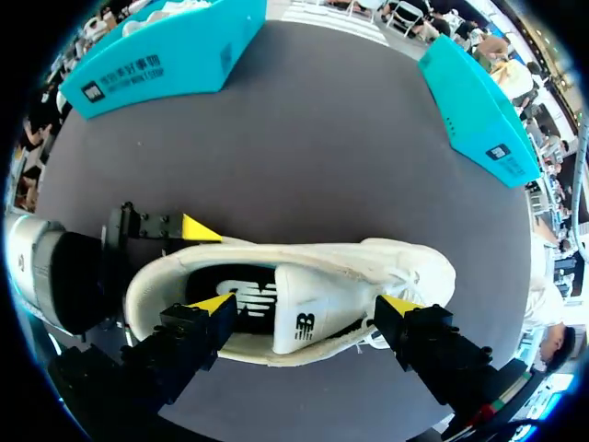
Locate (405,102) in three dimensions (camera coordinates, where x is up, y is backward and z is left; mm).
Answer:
(226, -268, -179)

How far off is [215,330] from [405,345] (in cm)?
8.9

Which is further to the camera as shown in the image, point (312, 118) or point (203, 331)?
point (312, 118)

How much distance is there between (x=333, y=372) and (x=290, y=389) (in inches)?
2.20

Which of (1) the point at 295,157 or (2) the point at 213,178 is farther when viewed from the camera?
(1) the point at 295,157

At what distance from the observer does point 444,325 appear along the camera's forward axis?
0.060 m

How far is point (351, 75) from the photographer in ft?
0.830

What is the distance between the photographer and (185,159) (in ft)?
0.607

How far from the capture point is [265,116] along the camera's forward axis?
211mm

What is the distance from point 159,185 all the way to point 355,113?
27.4cm

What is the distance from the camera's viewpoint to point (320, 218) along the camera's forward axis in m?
0.205

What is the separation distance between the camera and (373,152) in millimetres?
231

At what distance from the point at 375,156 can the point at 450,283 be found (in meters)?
0.181

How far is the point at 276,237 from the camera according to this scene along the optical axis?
0.634 feet

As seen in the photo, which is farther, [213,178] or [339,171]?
[339,171]

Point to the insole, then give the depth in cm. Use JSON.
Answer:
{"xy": [244, 299], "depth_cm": 14.4}

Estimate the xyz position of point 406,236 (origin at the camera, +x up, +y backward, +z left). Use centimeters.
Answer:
(-1.2, -22.3, -12.5)

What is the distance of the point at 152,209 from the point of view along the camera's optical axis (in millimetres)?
170
